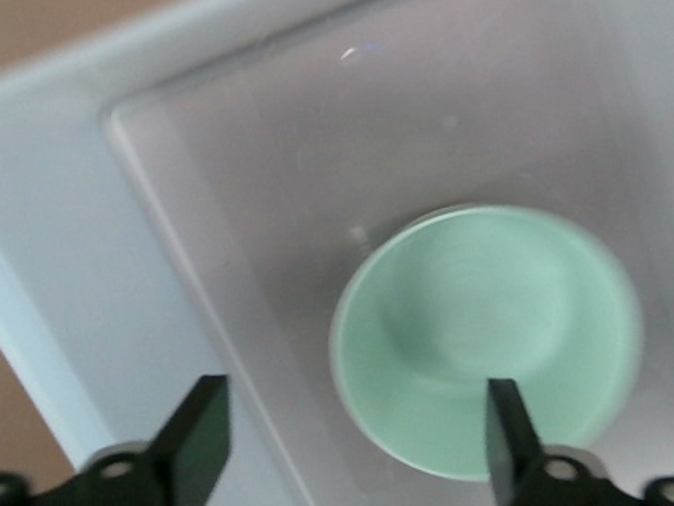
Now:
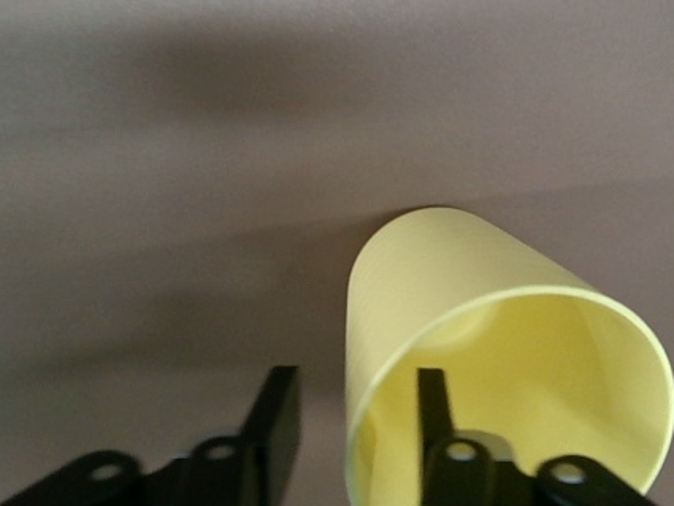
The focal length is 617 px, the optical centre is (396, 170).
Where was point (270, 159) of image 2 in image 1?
out of view
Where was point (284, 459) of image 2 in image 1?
on the gripper
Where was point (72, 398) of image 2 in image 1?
out of view
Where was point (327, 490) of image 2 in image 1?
out of view
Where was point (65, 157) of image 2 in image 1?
out of view
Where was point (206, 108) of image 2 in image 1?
out of view
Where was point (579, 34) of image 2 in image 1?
out of view
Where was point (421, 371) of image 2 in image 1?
on the gripper
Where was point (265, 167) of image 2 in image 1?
out of view
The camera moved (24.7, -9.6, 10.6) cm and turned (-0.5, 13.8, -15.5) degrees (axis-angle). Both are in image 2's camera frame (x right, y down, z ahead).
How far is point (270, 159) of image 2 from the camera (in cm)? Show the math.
In image 1: out of view, so can't triangulate
Estimated depth ≈ 18.9 cm
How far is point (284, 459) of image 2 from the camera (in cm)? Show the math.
In image 1: it moves with the camera, so can't triangulate
Estimated depth ≈ 14.5 cm
